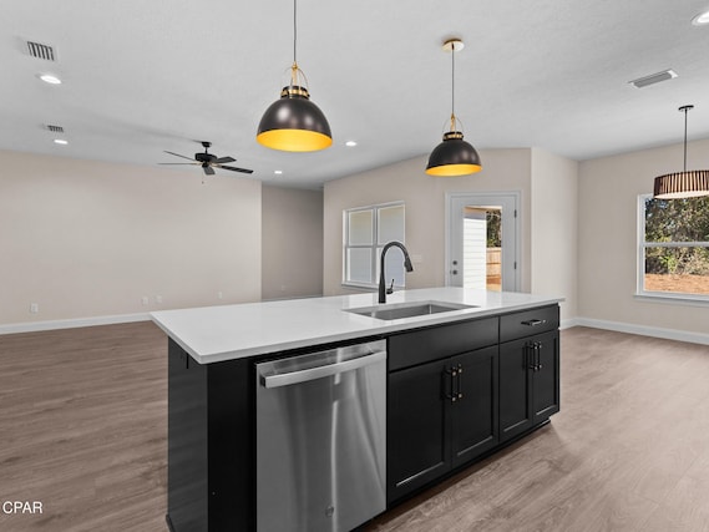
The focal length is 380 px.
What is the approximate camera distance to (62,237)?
19.9ft

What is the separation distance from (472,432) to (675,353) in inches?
163

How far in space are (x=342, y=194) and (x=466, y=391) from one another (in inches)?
250

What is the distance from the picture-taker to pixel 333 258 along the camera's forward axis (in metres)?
8.24

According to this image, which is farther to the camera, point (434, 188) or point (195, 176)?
point (195, 176)

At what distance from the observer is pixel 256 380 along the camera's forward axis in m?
1.30

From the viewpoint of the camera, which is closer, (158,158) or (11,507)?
(11,507)

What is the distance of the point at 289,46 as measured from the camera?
2834 millimetres

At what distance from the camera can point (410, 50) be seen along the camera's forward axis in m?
2.88

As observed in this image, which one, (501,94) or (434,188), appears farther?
(434,188)

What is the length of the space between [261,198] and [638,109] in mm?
6531

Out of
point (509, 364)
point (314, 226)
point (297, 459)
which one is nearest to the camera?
point (297, 459)

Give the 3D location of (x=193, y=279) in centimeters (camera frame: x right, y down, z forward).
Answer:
(-312, 27, 731)

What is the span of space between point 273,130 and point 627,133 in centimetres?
512

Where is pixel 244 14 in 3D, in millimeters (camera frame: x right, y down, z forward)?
(-711, -1631, 2445)

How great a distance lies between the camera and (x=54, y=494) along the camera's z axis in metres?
1.90

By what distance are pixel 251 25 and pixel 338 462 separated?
2.72m

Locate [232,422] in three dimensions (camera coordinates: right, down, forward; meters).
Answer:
(-0.41, 0.53, 1.27)

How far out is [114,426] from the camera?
2.63 meters

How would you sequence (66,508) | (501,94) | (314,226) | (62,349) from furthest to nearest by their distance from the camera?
1. (314,226)
2. (62,349)
3. (501,94)
4. (66,508)

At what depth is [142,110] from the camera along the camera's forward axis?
4074 millimetres

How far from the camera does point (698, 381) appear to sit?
3.62m

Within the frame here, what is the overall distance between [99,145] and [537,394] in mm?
6217
